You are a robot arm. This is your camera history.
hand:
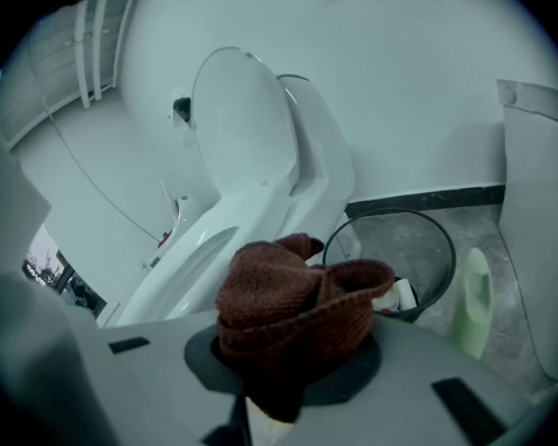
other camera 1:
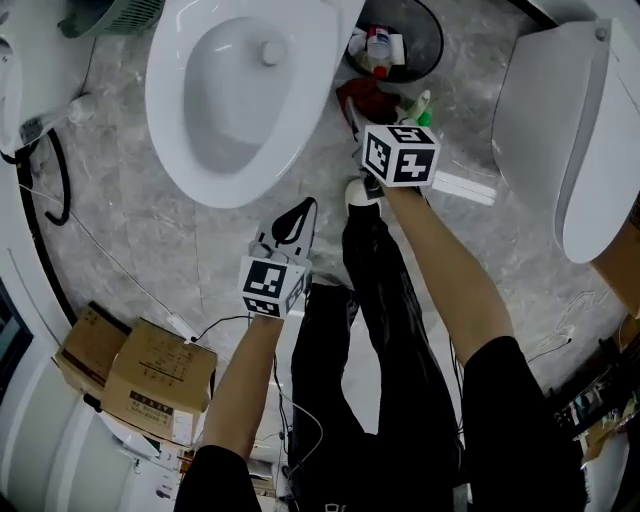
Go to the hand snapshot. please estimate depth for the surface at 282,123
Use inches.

9.3 inches

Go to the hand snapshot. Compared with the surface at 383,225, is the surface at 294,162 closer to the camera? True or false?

true

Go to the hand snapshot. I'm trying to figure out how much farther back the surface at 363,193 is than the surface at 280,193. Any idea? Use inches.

15.3 inches

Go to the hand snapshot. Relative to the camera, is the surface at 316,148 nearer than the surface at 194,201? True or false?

true

